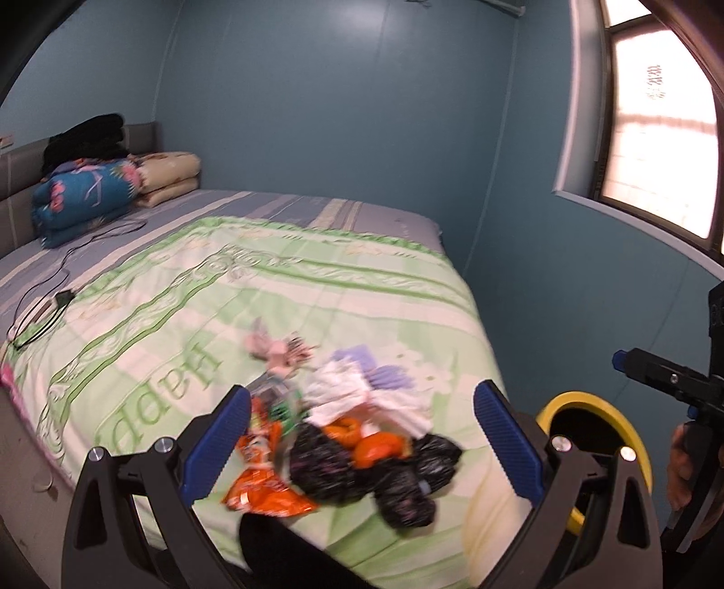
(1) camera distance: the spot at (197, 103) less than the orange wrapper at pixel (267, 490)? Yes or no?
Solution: No
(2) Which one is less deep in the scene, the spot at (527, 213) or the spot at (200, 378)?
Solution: The spot at (200, 378)
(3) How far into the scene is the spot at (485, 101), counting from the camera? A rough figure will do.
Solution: 125 centimetres
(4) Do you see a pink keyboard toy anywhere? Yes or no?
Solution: No
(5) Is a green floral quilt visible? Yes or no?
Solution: Yes
